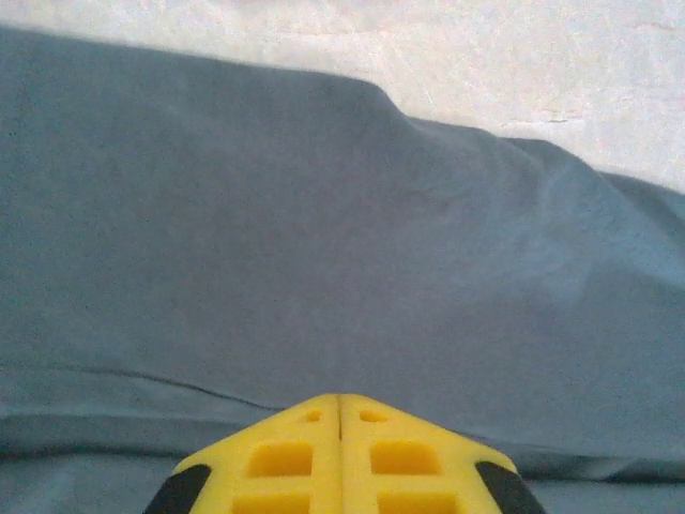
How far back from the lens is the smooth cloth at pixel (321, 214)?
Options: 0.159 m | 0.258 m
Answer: 0.159 m
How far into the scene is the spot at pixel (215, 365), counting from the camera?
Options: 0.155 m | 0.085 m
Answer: 0.155 m
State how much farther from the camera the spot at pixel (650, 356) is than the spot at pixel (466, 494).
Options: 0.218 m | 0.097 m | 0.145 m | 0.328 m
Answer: 0.145 m
